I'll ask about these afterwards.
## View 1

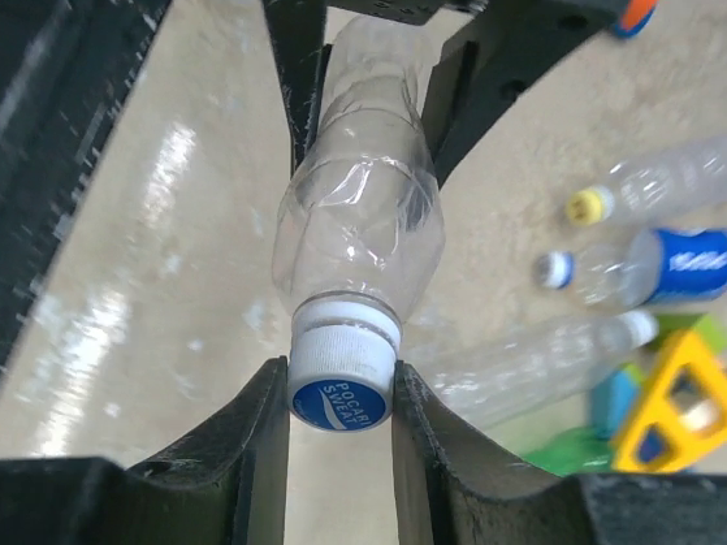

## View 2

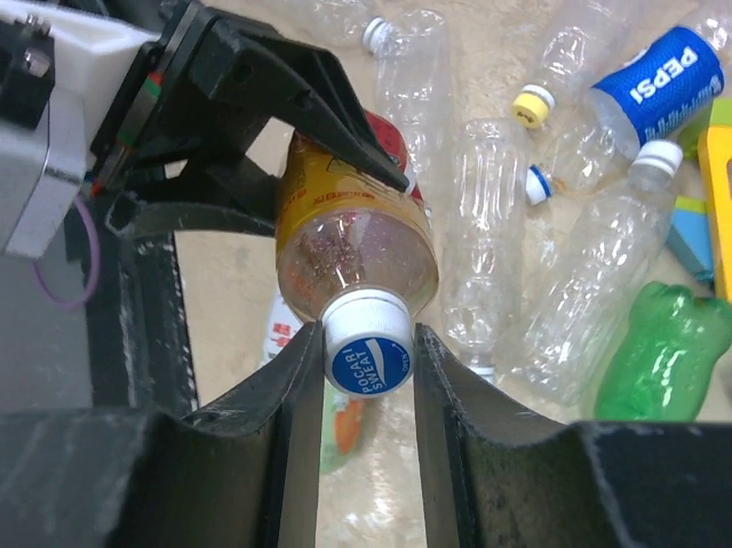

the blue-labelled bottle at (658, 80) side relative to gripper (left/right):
Right.
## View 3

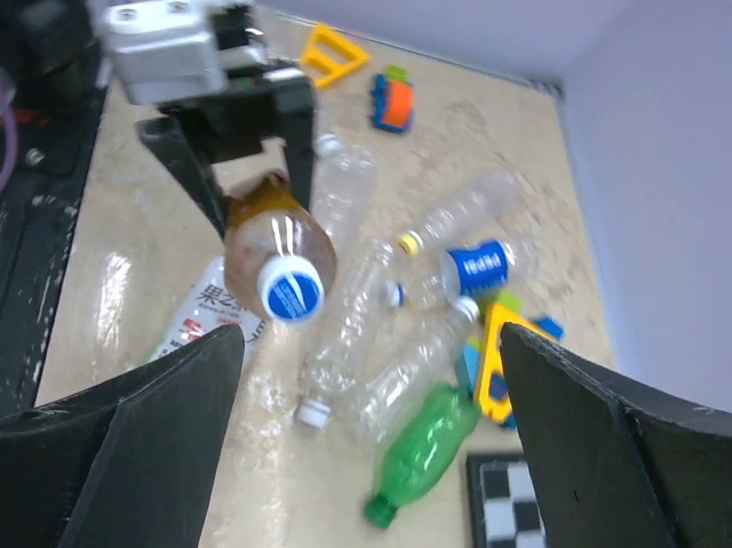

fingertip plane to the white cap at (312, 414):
0.104 m.
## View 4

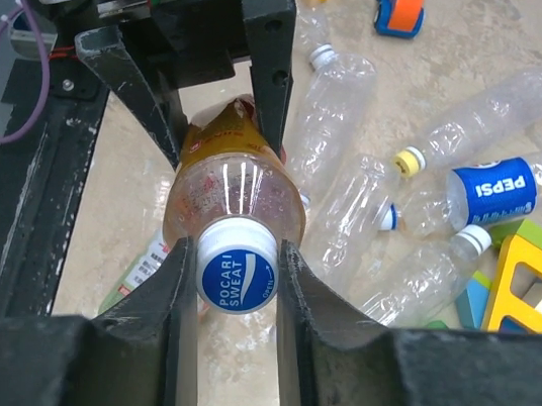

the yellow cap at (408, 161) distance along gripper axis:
0.230 m.
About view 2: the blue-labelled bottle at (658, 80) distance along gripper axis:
0.249 m.
